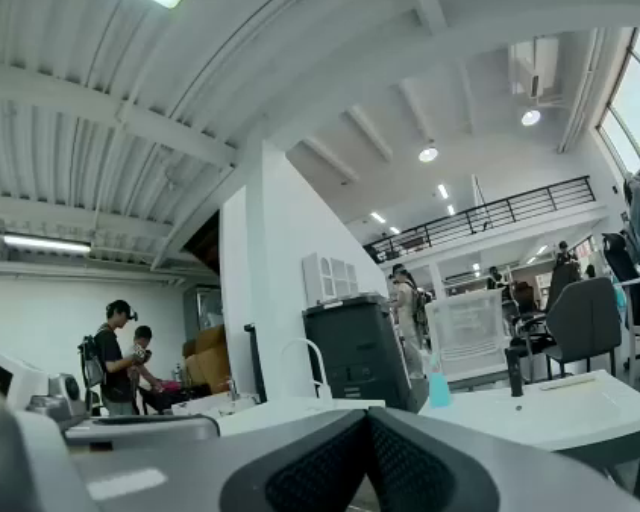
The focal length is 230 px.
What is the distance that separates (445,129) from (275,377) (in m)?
6.517

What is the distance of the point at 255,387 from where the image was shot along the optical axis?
185.4 centimetres

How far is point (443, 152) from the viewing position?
544.5cm

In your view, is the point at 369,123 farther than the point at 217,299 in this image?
Yes

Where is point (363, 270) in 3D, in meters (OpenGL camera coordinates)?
(0.833, -0.270, -4.392)

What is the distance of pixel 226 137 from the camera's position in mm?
1973

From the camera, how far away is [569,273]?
3.229 feet

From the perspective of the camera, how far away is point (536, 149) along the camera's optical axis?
402.6 cm

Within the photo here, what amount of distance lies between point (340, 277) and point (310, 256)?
594 mm

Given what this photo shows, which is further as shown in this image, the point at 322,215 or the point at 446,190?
the point at 446,190

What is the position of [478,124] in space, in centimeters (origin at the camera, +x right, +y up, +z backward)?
(369.6, 343.9, -458.1)

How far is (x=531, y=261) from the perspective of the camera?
438.6 cm

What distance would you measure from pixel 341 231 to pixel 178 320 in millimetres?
3565

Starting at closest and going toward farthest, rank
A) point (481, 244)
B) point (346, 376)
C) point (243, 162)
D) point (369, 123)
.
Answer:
point (346, 376), point (243, 162), point (481, 244), point (369, 123)

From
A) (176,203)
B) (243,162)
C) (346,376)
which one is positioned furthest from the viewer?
(176,203)

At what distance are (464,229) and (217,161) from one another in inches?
218.94

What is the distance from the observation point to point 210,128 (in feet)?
6.059

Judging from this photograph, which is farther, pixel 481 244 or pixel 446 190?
pixel 446 190

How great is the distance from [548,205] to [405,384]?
18.537 feet

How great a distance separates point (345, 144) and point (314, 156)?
2.972 ft

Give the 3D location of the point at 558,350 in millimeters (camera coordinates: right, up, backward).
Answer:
(1355, -495, -799)

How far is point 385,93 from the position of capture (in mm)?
4545

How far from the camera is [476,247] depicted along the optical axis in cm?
466.5
